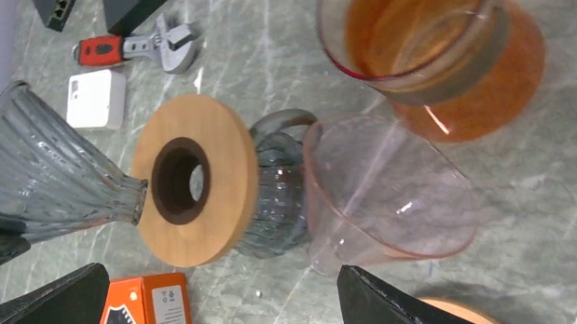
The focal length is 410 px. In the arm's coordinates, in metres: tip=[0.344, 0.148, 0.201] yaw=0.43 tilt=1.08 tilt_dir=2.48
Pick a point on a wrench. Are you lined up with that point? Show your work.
Wrench: pixel (169, 47)
Going straight down, the gripper lands at: (396, 254)
Error right in the image ~ -0.231 m
Error up in the image ~ 0.214 m
Image right, in the arm's axes = (cos(yaw), sin(yaw)) = (cos(0.43), sin(0.43)) = (0.909, 0.417)
Image up, in the arm's axes = (-sin(yaw), cos(yaw)) = (-0.417, 0.909)
Move = error right * image right + error up * image up = -0.231 * (0.909, 0.417) + 0.214 * (-0.417, 0.909) = (-0.299, 0.098) m
New position = tip + move = (0.344, 0.148) + (-0.299, 0.098) = (0.045, 0.246) m
Length of the move = sqrt((-0.299)**2 + 0.098**2) = 0.315 m
Lined up (within 0.02 m)? 0.315 >= 0.02, so no
